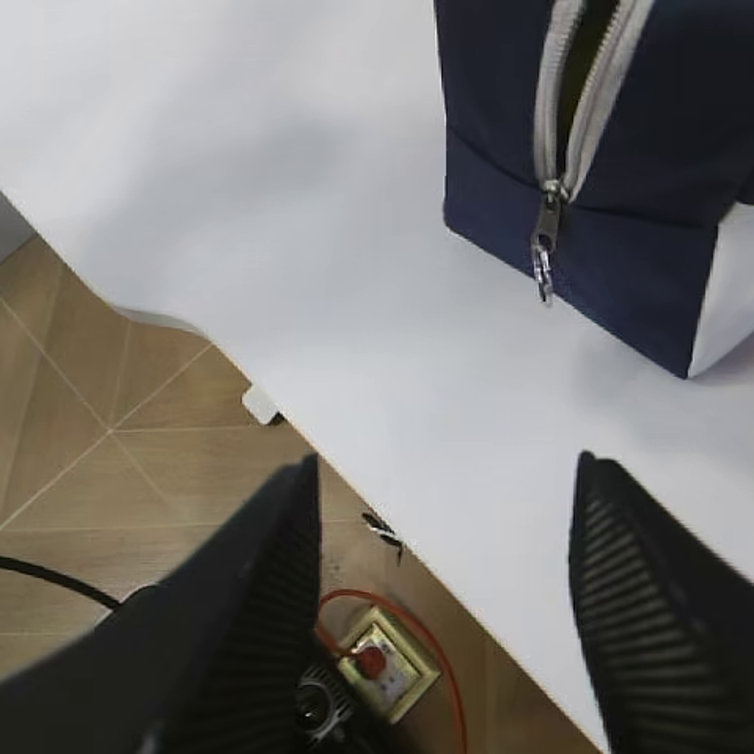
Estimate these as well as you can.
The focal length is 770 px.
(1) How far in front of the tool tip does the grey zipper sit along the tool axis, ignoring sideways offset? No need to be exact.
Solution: Around 11 cm forward.
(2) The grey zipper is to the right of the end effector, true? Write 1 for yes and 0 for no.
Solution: 1
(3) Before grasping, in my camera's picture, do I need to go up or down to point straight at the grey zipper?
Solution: Looks like up.
